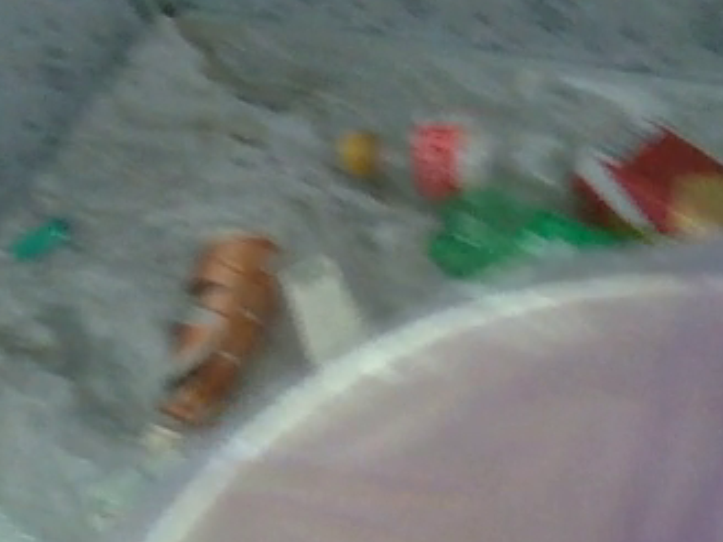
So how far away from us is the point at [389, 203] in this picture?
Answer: 64.7 cm.
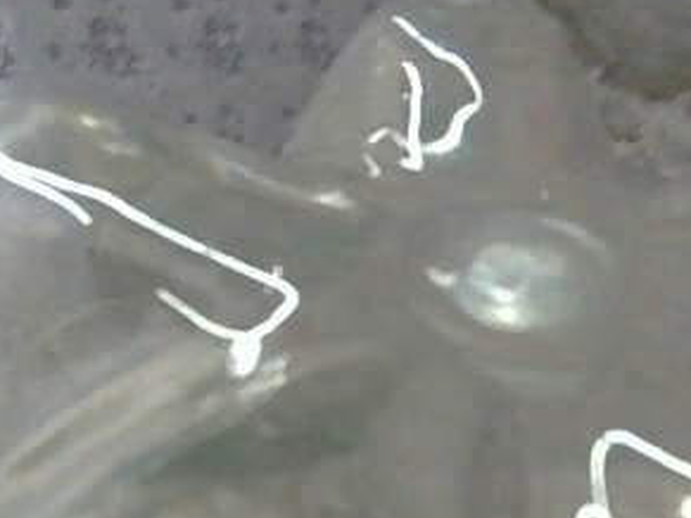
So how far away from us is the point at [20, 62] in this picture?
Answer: 65.1 cm.
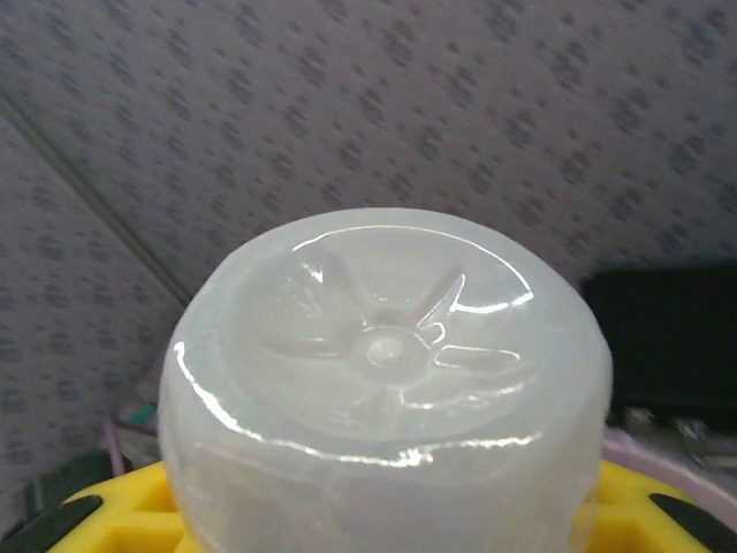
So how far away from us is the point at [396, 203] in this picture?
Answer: 67.6 cm.
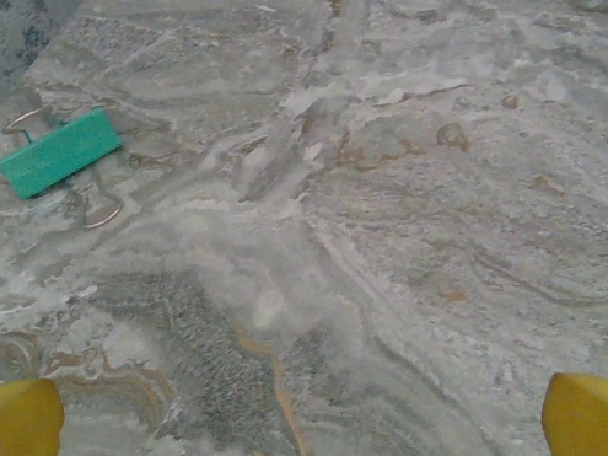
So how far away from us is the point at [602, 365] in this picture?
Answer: 15.6 cm.
